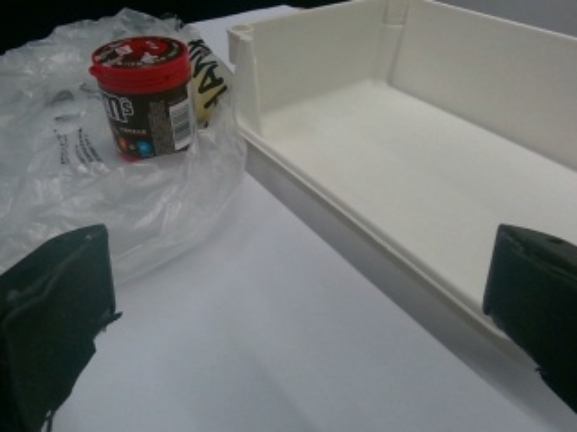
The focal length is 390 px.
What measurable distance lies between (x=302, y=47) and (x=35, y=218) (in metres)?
0.245

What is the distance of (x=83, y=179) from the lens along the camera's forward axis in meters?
0.230

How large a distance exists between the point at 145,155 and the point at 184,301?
0.128 metres

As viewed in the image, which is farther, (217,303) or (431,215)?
(431,215)

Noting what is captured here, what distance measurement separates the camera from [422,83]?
378 millimetres

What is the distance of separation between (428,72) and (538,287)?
0.337 meters

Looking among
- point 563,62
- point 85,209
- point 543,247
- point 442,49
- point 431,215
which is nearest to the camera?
point 543,247

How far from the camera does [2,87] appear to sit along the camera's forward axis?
285 millimetres

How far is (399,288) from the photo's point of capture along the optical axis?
218 mm

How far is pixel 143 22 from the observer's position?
1.231 feet

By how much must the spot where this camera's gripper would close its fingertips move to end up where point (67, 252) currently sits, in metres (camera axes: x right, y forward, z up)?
(-0.041, -0.046, 0.000)

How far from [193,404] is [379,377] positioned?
0.084 m

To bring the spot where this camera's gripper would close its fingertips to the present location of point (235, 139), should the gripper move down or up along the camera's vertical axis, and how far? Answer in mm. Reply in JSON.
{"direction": "up", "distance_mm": 55}

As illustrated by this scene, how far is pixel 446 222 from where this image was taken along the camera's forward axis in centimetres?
25.7

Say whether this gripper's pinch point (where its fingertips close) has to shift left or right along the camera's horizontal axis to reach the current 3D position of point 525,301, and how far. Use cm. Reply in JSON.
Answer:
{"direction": "right", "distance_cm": 4.6}

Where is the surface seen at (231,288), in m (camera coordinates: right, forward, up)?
(-0.030, 0.208, -0.039)

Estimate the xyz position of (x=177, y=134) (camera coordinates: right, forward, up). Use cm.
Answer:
(-8.0, 27.7, 5.9)

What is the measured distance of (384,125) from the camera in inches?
13.58

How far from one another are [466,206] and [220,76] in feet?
0.687

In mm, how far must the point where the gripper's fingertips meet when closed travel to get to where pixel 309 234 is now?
128

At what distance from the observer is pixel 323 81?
1.200ft

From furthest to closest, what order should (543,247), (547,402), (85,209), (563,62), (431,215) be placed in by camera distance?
(563,62) → (431,215) → (85,209) → (547,402) → (543,247)

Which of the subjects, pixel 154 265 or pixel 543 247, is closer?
pixel 543 247

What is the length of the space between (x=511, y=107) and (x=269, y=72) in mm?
197

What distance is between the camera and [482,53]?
1.077 feet

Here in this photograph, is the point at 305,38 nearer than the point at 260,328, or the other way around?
the point at 260,328

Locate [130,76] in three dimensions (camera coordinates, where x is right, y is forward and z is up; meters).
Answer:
(-0.099, 0.239, 0.088)
